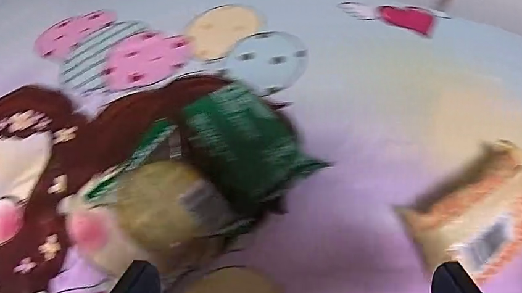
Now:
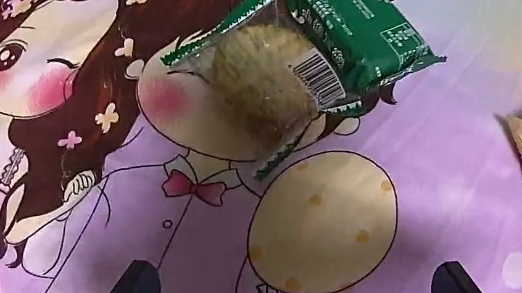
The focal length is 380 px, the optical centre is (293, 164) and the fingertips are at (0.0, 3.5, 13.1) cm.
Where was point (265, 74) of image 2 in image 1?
[159, 210]
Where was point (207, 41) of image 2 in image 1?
[120, 175]
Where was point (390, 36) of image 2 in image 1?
[272, 154]
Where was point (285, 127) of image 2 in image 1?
[179, 253]
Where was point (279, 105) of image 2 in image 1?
[172, 236]
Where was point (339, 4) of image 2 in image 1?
[224, 130]
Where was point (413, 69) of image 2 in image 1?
[299, 179]
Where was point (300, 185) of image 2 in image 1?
out of view
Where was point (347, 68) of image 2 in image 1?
[232, 191]
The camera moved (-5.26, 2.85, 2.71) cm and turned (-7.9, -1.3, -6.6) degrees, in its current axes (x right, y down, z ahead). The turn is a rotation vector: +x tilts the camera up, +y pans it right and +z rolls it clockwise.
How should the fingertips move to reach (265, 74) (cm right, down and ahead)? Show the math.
Match in image 1: (159, 210)
Lens distortion: too large to triangulate
Estimated depth ≈ 16.0 cm
Right of the camera = (x − centre x) × depth / focal length = (265 − 293) × 16.0 / 380 = -1.2 cm
Down from the camera = (y − centre y) × depth / focal length = (74 − 164) × 16.0 / 380 = -3.8 cm
Offset = (right, down, depth) − fingertips = (-1.2, -3.8, 16.0) − (0.0, 3.5, 13.1) = (-1.2, -7.3, 2.9) cm
Between the fingers? no
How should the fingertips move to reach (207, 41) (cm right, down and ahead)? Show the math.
Match in image 1: (120, 175)
Lens distortion: too large to triangulate
Estimated depth ≈ 17.3 cm
Right of the camera ≈ -4.2 cm
Down from the camera ≈ -5.9 cm
Offset = (right, down, depth) − fingertips = (-4.2, -5.9, 17.3) − (0.0, 3.5, 13.1) = (-4.2, -9.4, 4.2) cm
Between the fingers? no
